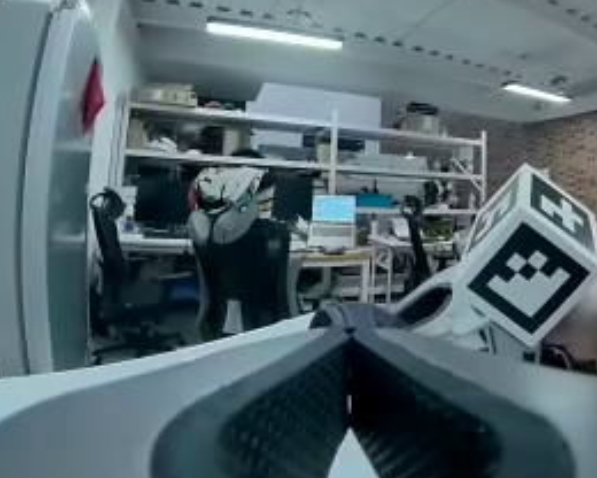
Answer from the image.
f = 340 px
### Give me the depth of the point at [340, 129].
332.0 cm

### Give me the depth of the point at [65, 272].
73.3 cm

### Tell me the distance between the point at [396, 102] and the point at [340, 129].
113.6 cm

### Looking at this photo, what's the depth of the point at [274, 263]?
154.4 cm

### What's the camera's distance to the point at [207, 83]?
380.5 cm

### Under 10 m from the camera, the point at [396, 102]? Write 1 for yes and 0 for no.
1

